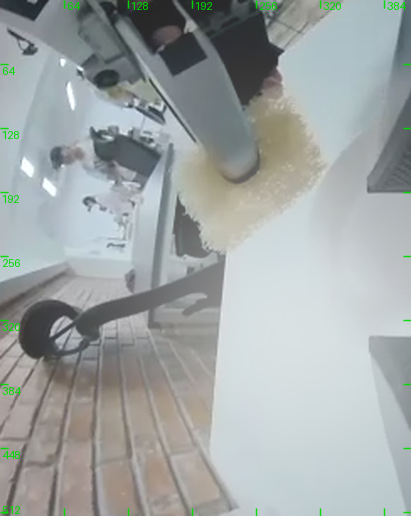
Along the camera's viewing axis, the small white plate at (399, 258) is 12.2 cm out.
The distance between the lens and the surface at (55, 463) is 31.5 cm.
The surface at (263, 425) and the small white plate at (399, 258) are 22.1 cm apart.
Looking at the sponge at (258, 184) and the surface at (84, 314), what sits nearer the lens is the sponge at (258, 184).
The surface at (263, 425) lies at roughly 23.8 cm from the camera.
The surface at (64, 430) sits 39.6 cm from the camera.
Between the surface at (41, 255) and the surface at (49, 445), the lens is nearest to the surface at (49, 445).
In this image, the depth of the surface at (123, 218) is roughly 390.8 cm.
